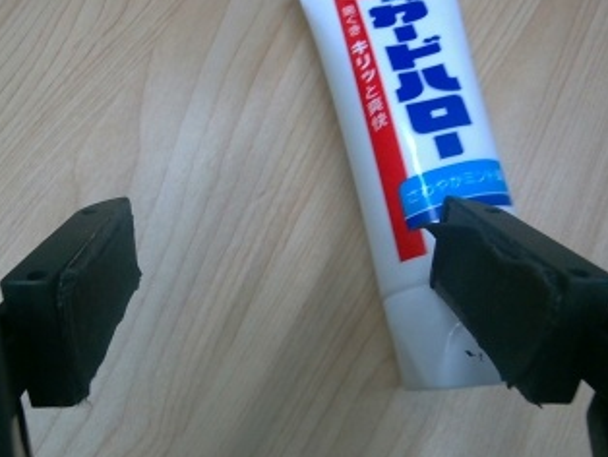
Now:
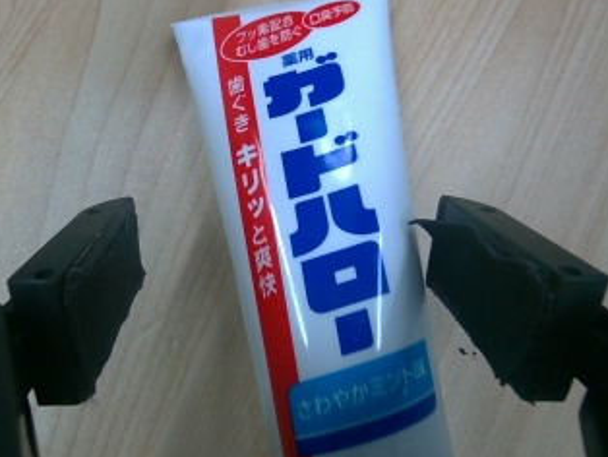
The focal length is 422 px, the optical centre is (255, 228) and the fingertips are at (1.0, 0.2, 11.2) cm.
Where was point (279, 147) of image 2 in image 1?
[383, 44]
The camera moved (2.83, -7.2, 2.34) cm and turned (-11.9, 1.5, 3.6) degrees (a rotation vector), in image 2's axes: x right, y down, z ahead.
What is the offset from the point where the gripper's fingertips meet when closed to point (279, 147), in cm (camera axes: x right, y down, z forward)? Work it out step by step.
Same point in image 1: (383, 44)
Lens distortion: small
With the camera's turn undone = (383, 44) rotated by (11.9, -1.5, -3.6) degrees = (370, -79)
Shift in y = -79 − 147 = -226 px
Pixels from centre = -79 − 228 = -307 px
Depth = (focal length × move down − pixels from centre × move ahead) ÷ shift = (422 × (-7.2) − (-307) × 2.34) ÷ (-226) = (-3038.4 − (-718.38)) ÷ (-226) = -2320.02 ÷ (-226) = 10.3 cm
Right of the camera = (x − centre x) × depth ÷ focal length = (279 − 255) × 10.3 ÷ 422 = 0.6 cm
Down from the camera = (y − centre y) × depth ÷ focal length = (147 − 228) × 10.3 ÷ 422 = -2.0 cm
Offset = (right, down, depth) − fingertips = (0.6, -2.0, 10.3) − (1.0, 0.2, 11.2) = (-0.4, -2.2, -0.9) cm
Would closing now pinch that exact spot? no
